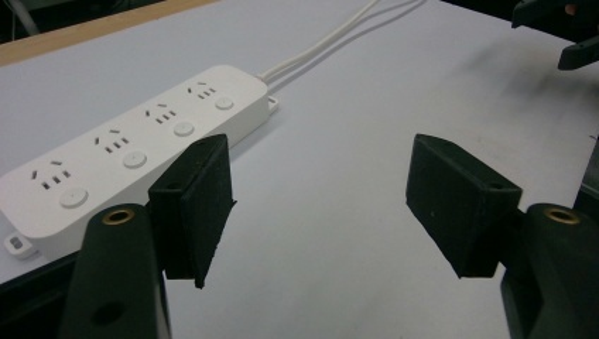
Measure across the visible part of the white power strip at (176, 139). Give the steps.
Actual size ≈ 19.2 cm
Edges: (15, 226), (265, 93)
Apparent size = √((265 − 15)² + (226 − 93)²) = 283 px
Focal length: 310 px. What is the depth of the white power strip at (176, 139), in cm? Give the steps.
Distance from the camera = focal length × actual size ÷ apparent size = 310 × 19.2 ÷ 283 = 21.0 cm
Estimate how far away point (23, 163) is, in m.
0.245
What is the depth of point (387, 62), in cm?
38.3
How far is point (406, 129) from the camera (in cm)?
30.0
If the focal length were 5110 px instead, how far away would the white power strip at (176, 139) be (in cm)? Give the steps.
Distance from the camera = focal length × actual size ÷ apparent size = 5110 × 19.2 ÷ 283 = 346.7 cm
